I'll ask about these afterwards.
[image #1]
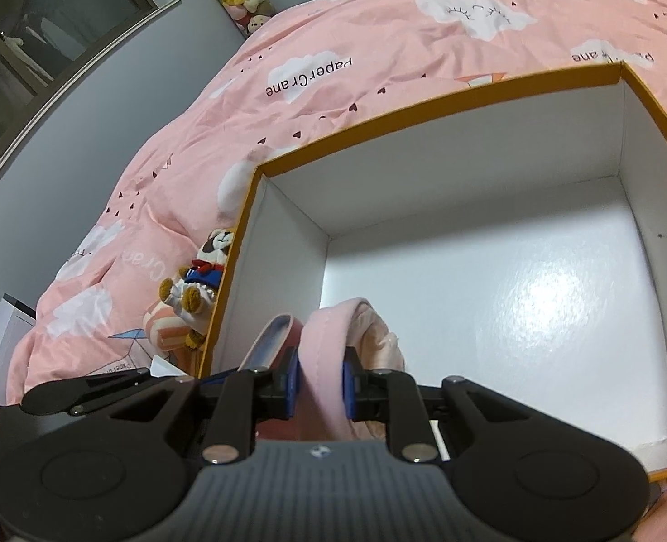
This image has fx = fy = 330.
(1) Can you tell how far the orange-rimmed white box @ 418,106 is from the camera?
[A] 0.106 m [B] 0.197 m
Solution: [B] 0.197 m
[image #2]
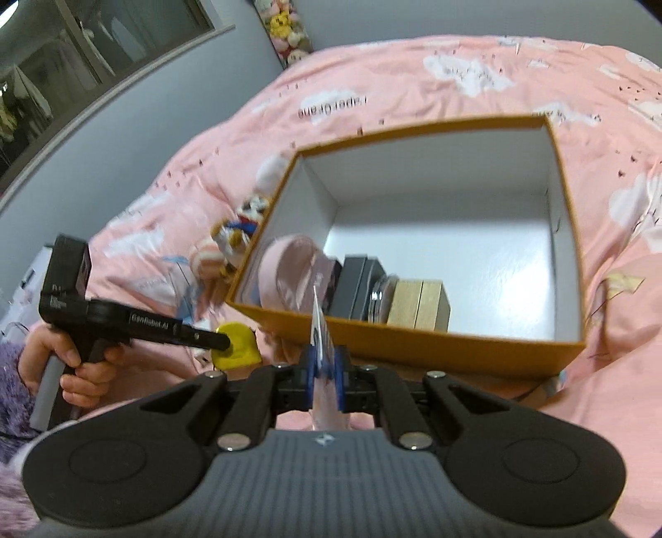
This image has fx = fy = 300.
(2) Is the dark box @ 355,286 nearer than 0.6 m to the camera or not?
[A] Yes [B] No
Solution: [A] Yes
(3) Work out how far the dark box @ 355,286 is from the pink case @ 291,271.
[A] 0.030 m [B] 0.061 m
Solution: [B] 0.061 m
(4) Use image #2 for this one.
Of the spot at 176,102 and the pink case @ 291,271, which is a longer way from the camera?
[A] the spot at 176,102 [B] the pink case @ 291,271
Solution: [A] the spot at 176,102
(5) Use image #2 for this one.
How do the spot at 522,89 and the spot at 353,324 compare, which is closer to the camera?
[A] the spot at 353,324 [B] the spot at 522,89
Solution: [A] the spot at 353,324
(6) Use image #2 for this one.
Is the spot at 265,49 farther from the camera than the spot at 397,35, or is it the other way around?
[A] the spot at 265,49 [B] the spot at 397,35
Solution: [A] the spot at 265,49
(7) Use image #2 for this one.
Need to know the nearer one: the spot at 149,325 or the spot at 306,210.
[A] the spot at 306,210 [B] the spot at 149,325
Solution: [B] the spot at 149,325
